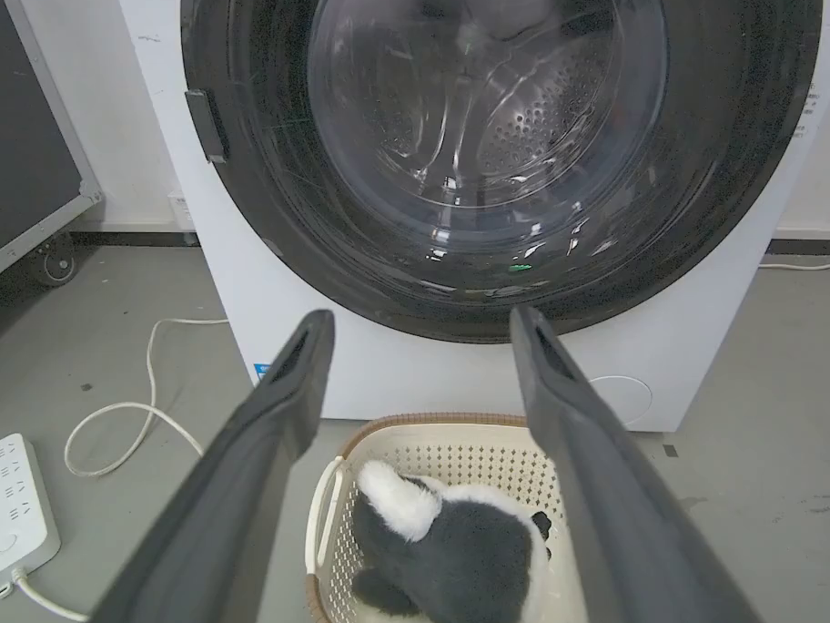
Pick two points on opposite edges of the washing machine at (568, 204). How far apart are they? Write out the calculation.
Actual size ~ 59.4 cm
Edges: (188, 204), (784, 204)
Apparent size = 784 - 188 = 596 px
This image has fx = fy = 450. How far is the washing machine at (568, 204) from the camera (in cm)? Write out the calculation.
Distance = focal length * actual size / apparent size = 450 * 59.4 / 596 = 44.8 cm
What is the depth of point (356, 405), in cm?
64.3
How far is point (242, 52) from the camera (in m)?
0.36
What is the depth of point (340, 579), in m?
0.45
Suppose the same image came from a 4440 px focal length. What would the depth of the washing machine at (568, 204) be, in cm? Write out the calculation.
Distance = focal length * actual size / apparent size = 4440 * 59.4 / 596 = 442.5 cm
